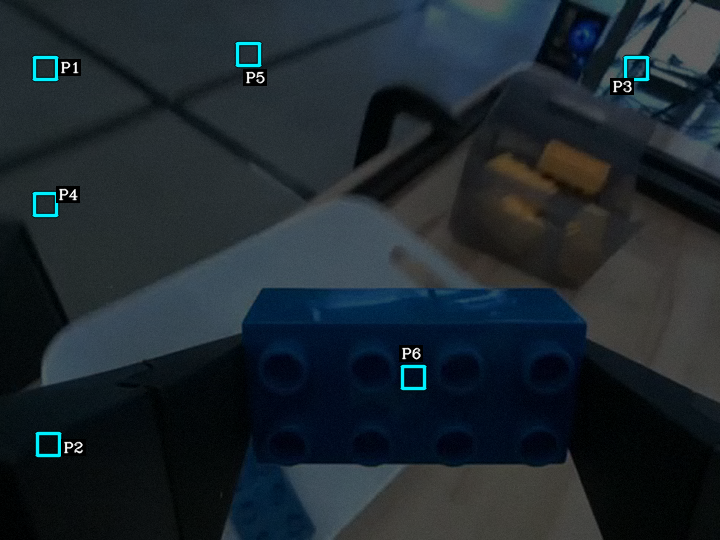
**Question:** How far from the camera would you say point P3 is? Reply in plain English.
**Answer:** 7.4 ft.

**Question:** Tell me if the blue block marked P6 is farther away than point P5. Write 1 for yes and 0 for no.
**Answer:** 0

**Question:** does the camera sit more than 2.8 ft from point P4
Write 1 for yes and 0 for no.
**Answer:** 1

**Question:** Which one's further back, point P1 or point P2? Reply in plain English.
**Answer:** I'd go with point P1.

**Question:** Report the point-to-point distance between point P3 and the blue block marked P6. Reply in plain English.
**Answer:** Just about 8.8 ft.

